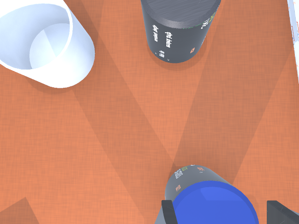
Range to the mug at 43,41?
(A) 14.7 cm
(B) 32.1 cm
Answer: B
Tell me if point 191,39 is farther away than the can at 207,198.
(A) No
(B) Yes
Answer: B
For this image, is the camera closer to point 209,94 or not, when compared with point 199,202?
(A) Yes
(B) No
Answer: B
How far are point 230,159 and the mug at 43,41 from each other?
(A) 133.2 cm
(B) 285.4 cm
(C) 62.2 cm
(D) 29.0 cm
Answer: D
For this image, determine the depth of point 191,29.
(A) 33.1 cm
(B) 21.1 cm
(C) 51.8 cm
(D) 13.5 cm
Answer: B
